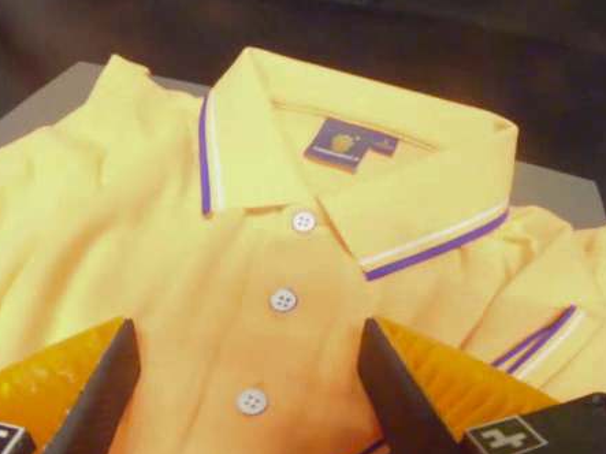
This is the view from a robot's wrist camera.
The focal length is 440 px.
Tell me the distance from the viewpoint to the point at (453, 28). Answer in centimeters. 51 cm
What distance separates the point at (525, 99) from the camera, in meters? 0.59 m
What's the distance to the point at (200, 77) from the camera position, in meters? 0.65 m
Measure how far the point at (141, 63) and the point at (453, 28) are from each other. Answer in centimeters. 49 cm
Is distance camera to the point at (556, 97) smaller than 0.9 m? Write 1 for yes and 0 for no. 1
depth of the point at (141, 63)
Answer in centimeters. 64 cm
